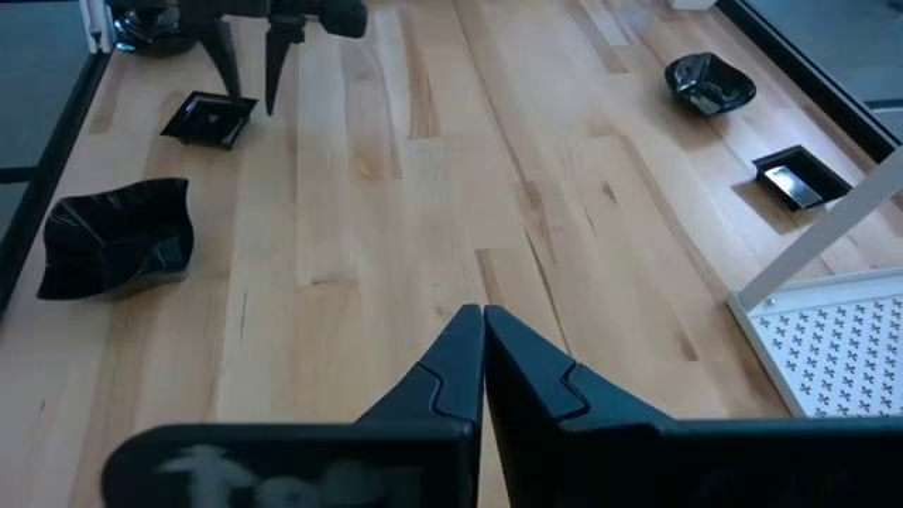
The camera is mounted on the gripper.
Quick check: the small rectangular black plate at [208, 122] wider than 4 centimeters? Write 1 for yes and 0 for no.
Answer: 1
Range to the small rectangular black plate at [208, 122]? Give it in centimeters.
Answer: The z-distance from the camera to the small rectangular black plate at [208, 122] is 40.4 centimeters.
